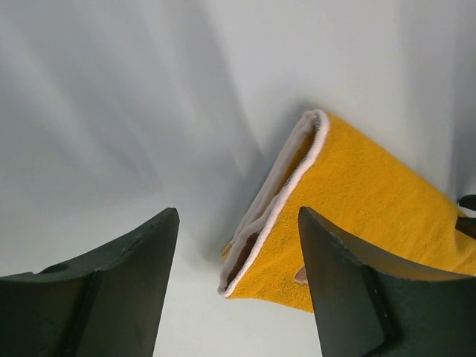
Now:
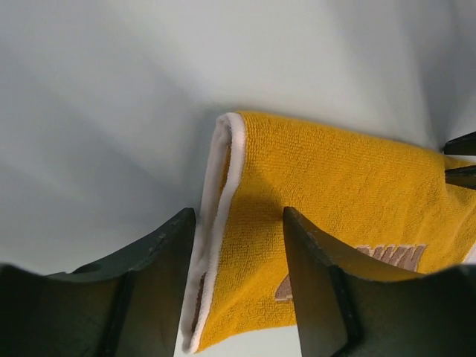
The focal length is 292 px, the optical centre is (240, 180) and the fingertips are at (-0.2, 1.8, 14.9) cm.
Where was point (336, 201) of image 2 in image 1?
[367, 210]
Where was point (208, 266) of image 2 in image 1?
[265, 224]
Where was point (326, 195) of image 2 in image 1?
[362, 201]
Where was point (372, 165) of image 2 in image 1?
[403, 188]
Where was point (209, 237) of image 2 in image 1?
[270, 202]
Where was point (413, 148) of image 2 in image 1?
[437, 190]
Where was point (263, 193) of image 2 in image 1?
[322, 180]
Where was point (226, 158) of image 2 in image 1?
[302, 143]
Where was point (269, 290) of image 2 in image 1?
[293, 269]
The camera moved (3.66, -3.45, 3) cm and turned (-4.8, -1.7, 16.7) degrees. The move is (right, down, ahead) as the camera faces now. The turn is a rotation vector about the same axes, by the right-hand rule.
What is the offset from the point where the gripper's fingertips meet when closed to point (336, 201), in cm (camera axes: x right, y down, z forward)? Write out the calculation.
Same point in image 1: (367, 210)
Lens distortion: small
Without the rotation = (367, 210) rotated by (4.8, 1.7, -16.7) degrees = (377, 147)
Disparity in y = 147 - 201 = -54 px
Pixels from centre = 147 - 180 = -33 px
Depth = (focal length * move down - pixels from centre * move ahead) / disparity = (292 * (-3.45) - (-33) * 3) / (-54) = (-1007.4 - (-99)) / (-54) = -908.4 / (-54) = 16.8 cm
Right of the camera = (x - centre x) * depth / focal length = (336 - 240) * 16.8 / 292 = 5.5 cm
Down from the camera = (y - centre y) * depth / focal length = (201 - 180) * 16.8 / 292 = 1.2 cm
Offset = (right, down, depth) - fingertips = (5.5, 1.2, 16.8) - (-0.2, 1.8, 14.9) = (5.7, -0.6, 1.9) cm
Would closing now pinch that exact spot? no
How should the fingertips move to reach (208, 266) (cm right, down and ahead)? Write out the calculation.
Same point in image 1: (265, 224)
Lens distortion: small
Without the rotation = (265, 224) rotated by (4.8, 1.7, -16.7) degrees = (281, 189)
Disparity in y = 189 - 266 = -77 px
Pixels from centre = 189 - 180 = 9 px
Depth = (focal length * move down - pixels from centre * move ahead) / disparity = (292 * (-3.45) - 9 * 3) / (-77) = (-1007.4 - 27) / (-77) = -1034.4 / (-77) = 13.4 cm
Right of the camera = (x - centre x) * depth / focal length = (208 - 240) * 13.4 / 292 = -1.5 cm
Down from the camera = (y - centre y) * depth / focal length = (266 - 180) * 13.4 / 292 = 3.9 cm
Offset = (right, down, depth) - fingertips = (-1.5, 3.9, 13.4) - (-0.2, 1.8, 14.9) = (-1.3, 2.1, -1.5) cm
Would closing now pinch that exact spot? maybe
